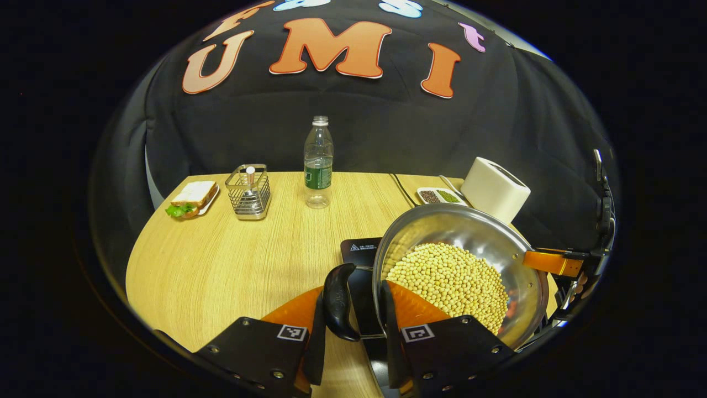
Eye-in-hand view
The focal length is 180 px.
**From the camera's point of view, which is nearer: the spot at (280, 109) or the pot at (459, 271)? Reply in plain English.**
Of the spot at (280, 109) and the pot at (459, 271), the one in front from the camera's view is the pot at (459, 271).

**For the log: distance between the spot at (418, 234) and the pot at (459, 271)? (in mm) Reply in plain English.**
distance from the spot at (418, 234) to the pot at (459, 271) is roughly 95 mm

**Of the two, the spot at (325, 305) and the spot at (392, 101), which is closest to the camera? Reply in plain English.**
Looking at the spot at (325, 305) and the spot at (392, 101), the camera sits closer to the spot at (325, 305).

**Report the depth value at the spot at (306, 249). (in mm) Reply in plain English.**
From the look of it, the spot at (306, 249) is 312 mm from the camera.

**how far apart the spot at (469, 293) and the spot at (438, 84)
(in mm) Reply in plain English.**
Measured in 3D, the distance from the spot at (469, 293) to the spot at (438, 84) is 714 mm.

